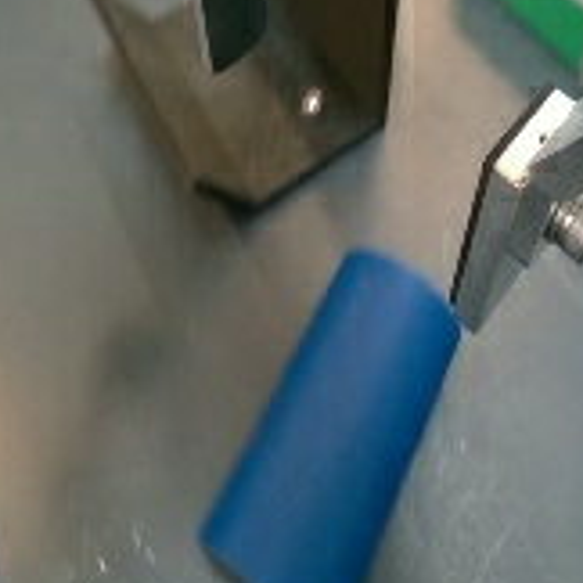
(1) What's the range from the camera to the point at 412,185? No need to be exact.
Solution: Approximately 0.27 m.
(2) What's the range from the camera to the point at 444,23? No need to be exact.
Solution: Approximately 0.32 m.
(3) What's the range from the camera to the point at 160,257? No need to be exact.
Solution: Approximately 0.26 m.
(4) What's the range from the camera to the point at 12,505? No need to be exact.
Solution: Approximately 0.22 m.
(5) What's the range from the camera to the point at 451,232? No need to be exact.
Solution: Approximately 0.26 m.
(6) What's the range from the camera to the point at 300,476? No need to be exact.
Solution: Approximately 0.18 m.
